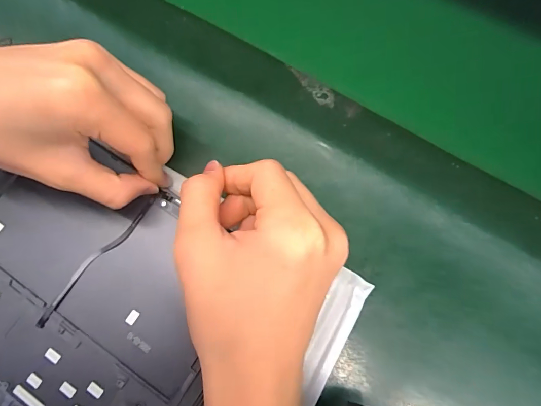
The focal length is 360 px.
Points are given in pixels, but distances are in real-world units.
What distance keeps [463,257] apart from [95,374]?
24.1 centimetres

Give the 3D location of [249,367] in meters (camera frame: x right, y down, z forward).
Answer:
(-0.010, 0.074, 0.162)

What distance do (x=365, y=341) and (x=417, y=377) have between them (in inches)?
1.34

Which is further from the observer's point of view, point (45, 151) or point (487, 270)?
point (487, 270)

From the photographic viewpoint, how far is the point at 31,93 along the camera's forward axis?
165mm

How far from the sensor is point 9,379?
0.215 meters

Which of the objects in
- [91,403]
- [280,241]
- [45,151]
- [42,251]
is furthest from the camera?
[42,251]

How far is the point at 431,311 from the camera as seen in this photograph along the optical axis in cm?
22.9

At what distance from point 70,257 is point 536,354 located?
0.979 feet

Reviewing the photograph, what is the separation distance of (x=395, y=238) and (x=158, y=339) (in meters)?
0.165

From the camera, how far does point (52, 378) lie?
0.217 metres

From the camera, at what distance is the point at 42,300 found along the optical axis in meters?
0.228

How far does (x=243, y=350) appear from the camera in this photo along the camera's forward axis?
0.535 ft

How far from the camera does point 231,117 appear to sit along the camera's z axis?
0.871ft

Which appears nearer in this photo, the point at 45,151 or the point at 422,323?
the point at 45,151

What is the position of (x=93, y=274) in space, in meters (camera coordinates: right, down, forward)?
(-0.117, 0.047, 0.234)

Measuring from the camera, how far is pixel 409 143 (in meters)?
0.258

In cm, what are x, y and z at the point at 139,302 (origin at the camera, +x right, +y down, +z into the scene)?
(-8.4, 6.4, 23.1)

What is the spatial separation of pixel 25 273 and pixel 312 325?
0.190m

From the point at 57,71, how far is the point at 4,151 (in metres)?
0.053

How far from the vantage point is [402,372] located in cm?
22.0

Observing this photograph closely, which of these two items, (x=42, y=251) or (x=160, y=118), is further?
(x=42, y=251)

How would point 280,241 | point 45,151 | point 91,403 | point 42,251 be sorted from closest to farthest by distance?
point 280,241, point 45,151, point 91,403, point 42,251
